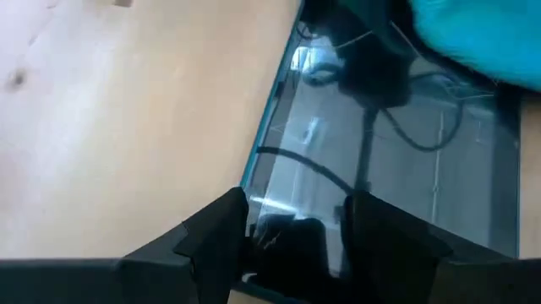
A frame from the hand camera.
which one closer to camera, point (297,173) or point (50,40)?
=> Point (297,173).
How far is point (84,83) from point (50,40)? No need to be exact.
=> Around 36 mm.
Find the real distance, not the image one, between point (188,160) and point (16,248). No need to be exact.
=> Around 84 mm.
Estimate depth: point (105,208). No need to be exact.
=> Around 124 mm.
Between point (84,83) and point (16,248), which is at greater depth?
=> Point (84,83).
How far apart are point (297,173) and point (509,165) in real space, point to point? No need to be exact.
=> Around 98 mm.
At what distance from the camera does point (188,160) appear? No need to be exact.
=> Around 130 mm.
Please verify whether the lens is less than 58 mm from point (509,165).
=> No.
